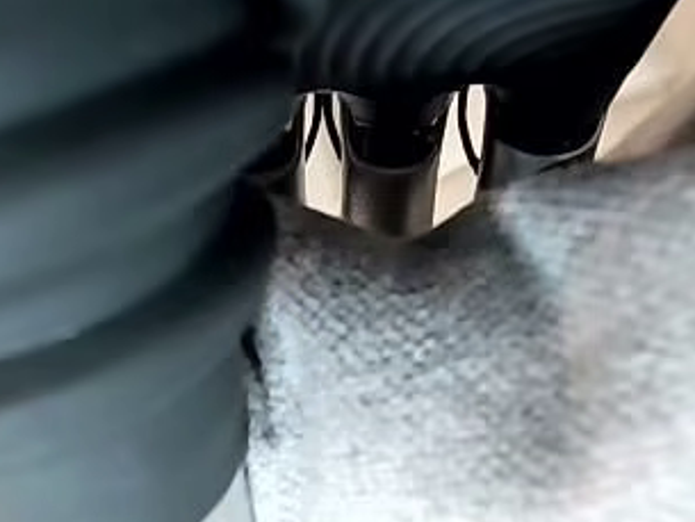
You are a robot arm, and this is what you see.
the spot at (538, 37) depth (from camera) (inches):
3.3
cloth pixel:
(636, 390)
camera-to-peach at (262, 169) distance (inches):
No peach in this image
the spot at (363, 272) distance from lens (inches):
3.2
